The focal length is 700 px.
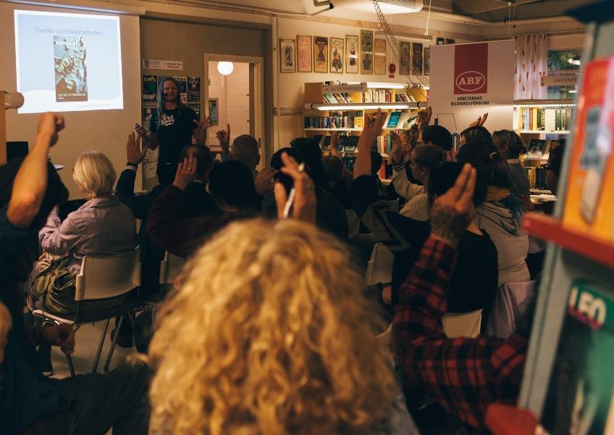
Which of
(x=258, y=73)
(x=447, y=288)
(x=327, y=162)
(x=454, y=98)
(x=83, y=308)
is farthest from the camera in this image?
(x=258, y=73)

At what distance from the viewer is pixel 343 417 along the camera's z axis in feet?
3.11

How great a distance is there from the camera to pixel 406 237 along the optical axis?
8.91ft

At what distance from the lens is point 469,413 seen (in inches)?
56.7

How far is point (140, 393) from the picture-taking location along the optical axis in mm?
2291

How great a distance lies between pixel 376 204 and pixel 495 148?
3.94ft

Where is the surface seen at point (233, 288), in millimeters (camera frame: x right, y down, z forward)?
(-97, 93, 923)

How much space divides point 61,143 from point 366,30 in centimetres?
561

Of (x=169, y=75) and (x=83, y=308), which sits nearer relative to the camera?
(x=83, y=308)

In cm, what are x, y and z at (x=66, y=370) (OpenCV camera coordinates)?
(-143, 91, 416)

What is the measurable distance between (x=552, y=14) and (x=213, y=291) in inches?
521

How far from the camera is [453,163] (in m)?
2.51

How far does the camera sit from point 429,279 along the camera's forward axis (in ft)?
5.14

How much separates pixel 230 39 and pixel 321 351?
28.7 feet

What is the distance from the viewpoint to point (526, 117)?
25.9ft

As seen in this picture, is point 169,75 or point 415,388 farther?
point 169,75

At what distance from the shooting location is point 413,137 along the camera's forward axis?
6180mm

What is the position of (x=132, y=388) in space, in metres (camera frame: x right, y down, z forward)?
(-0.56, 0.55, 2.26)

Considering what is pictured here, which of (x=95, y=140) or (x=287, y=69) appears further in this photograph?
(x=287, y=69)

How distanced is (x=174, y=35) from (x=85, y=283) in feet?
18.1

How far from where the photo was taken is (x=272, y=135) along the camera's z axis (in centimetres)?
980

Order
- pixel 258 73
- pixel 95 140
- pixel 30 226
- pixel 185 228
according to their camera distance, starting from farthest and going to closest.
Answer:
pixel 258 73, pixel 95 140, pixel 185 228, pixel 30 226

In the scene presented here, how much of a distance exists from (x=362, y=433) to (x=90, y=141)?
699 centimetres
